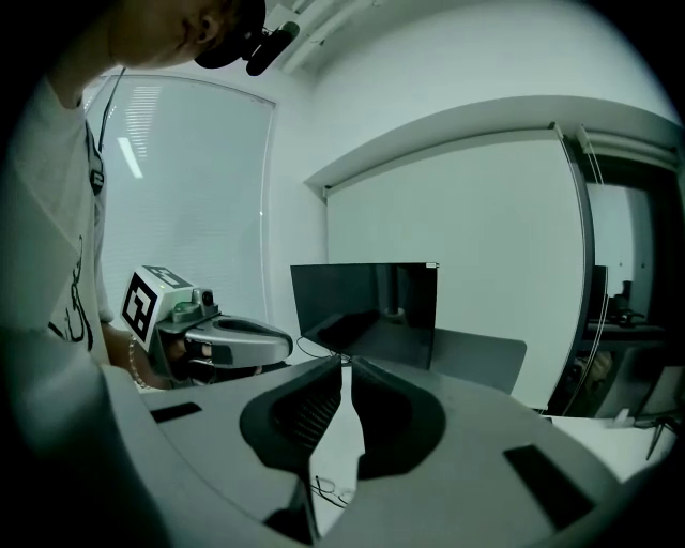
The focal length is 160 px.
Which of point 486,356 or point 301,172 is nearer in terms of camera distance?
point 486,356

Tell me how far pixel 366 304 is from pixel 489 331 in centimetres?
52.4

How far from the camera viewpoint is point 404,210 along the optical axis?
0.72 m

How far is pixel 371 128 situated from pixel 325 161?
332 mm

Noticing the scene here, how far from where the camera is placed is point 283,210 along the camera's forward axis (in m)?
0.94

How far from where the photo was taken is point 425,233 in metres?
0.67

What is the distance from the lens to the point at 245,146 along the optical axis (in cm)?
74.4

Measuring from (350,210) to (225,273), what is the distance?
2.637 ft

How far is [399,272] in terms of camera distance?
41.8 centimetres

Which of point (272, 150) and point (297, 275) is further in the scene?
point (272, 150)

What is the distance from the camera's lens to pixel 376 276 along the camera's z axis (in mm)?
467

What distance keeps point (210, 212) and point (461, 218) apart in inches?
46.77

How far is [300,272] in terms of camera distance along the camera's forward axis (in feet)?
2.37

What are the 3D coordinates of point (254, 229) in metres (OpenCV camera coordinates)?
(-0.522, -0.262, 0.846)

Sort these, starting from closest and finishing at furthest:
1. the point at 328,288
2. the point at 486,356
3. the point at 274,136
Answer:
the point at 486,356 → the point at 328,288 → the point at 274,136

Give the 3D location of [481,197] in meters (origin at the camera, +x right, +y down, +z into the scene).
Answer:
(0.534, -0.305, 0.490)

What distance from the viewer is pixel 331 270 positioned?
0.58 metres
